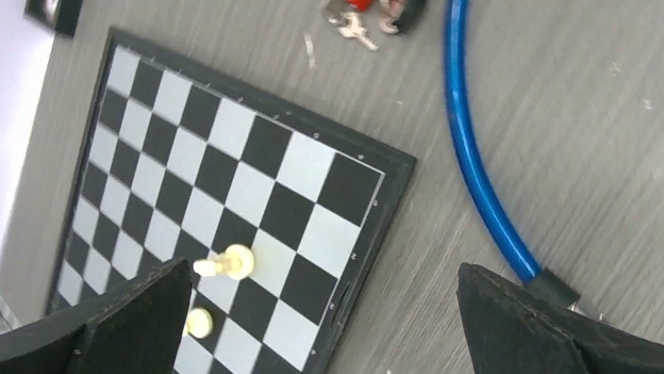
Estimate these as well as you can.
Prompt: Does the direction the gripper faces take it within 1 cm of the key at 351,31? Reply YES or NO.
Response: NO

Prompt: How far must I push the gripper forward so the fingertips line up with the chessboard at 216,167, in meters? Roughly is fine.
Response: Approx. 0.16 m.

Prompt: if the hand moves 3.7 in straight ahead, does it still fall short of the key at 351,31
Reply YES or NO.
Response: YES

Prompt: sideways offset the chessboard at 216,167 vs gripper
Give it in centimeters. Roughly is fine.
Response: It's 8 cm to the left.

